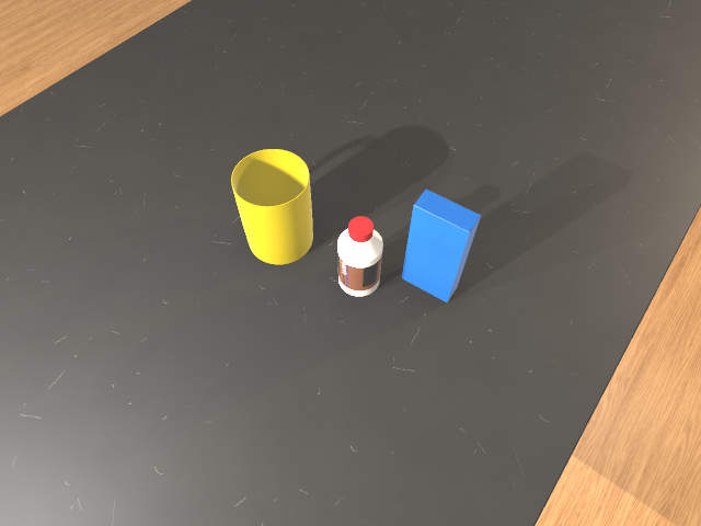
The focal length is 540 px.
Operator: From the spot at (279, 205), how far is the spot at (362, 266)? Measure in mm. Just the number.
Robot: 125
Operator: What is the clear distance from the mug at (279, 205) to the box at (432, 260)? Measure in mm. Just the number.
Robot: 136
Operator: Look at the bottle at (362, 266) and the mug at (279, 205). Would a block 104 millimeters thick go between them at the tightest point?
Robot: no
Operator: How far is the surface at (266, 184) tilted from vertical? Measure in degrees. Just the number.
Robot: 1
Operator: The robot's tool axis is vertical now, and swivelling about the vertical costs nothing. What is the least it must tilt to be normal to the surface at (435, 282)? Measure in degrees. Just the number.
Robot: 90
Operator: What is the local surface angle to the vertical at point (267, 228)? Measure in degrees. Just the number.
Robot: 1
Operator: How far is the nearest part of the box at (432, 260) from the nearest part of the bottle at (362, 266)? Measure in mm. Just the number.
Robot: 30
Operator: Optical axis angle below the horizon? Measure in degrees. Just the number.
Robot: 57
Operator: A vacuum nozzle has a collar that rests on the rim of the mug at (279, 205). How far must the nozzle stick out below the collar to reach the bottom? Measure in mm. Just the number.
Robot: 126
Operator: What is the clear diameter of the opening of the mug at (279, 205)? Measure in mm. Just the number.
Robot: 95
